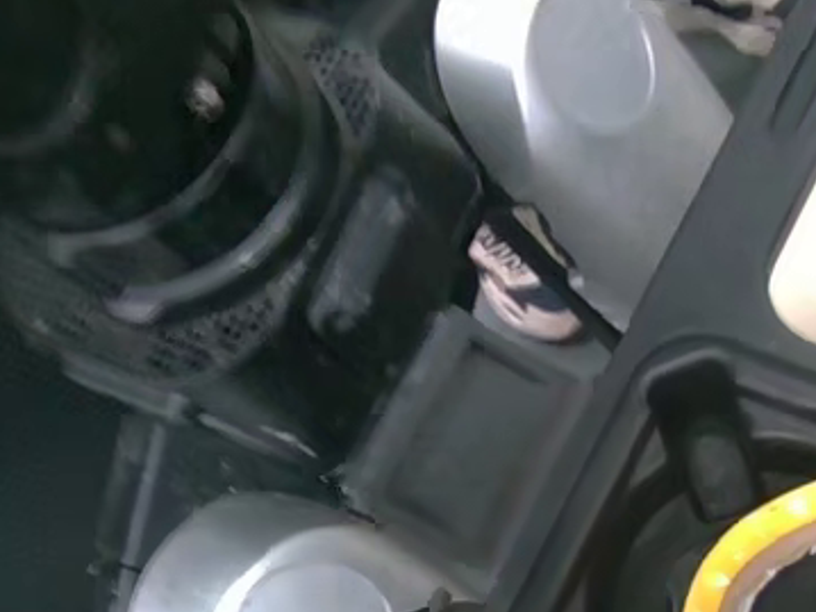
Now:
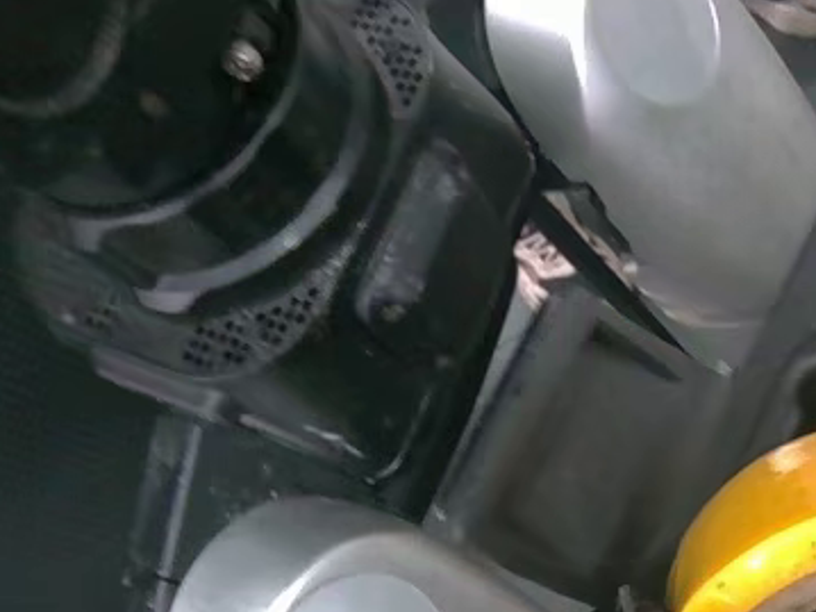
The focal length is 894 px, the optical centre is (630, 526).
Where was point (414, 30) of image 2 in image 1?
[364, 65]
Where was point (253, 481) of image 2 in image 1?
[213, 477]
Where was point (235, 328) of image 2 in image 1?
[194, 336]
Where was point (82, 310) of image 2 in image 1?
[54, 318]
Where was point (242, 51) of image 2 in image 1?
[201, 87]
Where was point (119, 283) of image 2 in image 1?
[89, 294]
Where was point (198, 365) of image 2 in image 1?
[162, 369]
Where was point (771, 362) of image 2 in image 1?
[623, 370]
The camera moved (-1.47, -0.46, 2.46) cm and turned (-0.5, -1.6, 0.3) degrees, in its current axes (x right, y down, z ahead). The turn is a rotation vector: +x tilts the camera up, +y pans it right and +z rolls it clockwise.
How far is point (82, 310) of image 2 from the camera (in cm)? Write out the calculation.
Match in image 1: (54, 318)
Lens distortion: small
Without the rotation = (54, 318) rotated by (0.5, 1.6, -0.3) degrees = (87, 316)
Shift in y = 316 - 310 = 6 px, too small to triangulate
Depth: about 22.7 cm
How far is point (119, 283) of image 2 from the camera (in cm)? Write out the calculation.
Match in image 1: (89, 294)
Lens distortion: small
Without the rotation = (89, 294) rotated by (0.5, 1.6, -0.3) degrees = (120, 292)
Shift in y = 292 - 283 = 9 px, too small to triangulate
Depth: about 21.4 cm
